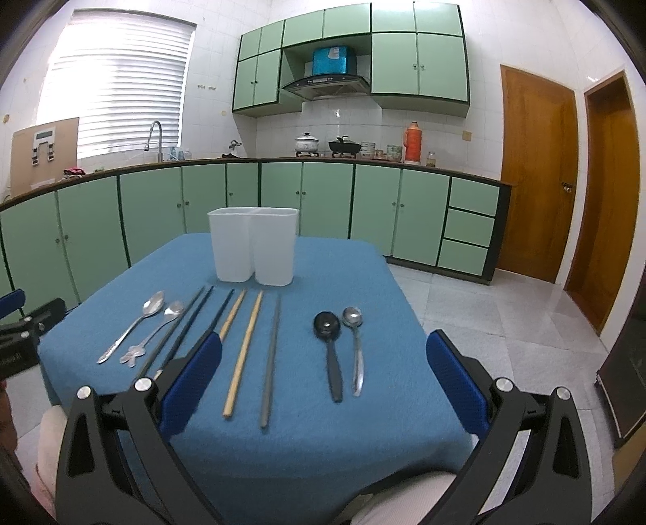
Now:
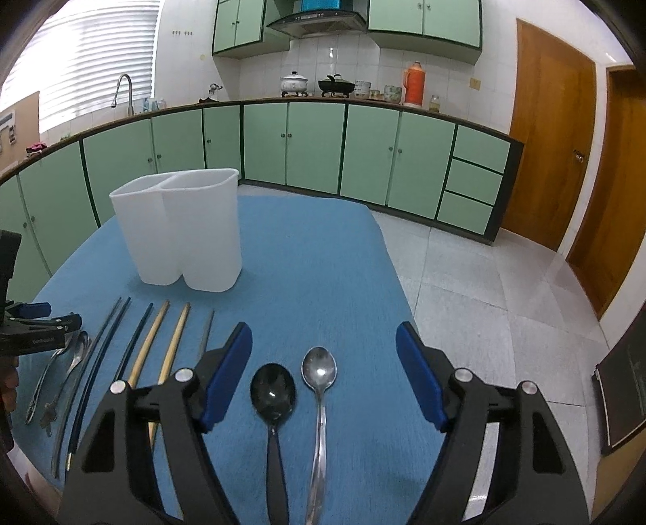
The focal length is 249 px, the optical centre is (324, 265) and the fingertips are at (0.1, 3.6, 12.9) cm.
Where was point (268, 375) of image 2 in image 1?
[323, 316]
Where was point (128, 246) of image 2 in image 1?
[214, 251]
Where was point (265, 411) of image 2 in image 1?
[323, 334]
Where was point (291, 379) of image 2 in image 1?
[337, 318]
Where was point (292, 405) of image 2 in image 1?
[339, 331]
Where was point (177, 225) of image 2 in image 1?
[260, 239]
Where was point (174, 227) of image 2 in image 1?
[257, 241]
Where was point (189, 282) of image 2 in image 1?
[259, 279]
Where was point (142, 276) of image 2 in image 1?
[219, 274]
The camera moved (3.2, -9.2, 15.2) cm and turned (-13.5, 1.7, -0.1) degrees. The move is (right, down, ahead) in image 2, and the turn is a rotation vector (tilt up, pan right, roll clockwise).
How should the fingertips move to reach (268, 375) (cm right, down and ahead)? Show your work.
Same point in image 1: (323, 316)
Lens distortion: too large to triangulate
Estimated depth ≈ 17.0 cm
Right of the camera ≈ -4.3 cm
Down from the camera ≈ 8.2 cm
From the fingertips = (right, down, depth) − fingertips = (-4.3, 8.2, 17.0) − (0.1, 3.6, 12.9) = (-4.4, 4.6, 4.1) cm
Is that point where the fingertips would close? no
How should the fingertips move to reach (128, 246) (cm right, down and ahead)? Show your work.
Same point in image 1: (214, 251)
Lens distortion: too large to triangulate
Estimated depth ≈ 22.6 cm
Right of the camera ≈ -23.4 cm
Down from the camera ≈ -2.1 cm
From the fingertips = (right, down, depth) − fingertips = (-23.4, -2.1, 22.6) − (0.1, 3.6, 12.9) = (-23.5, -5.7, 9.7) cm
Is that point where the fingertips would close? no
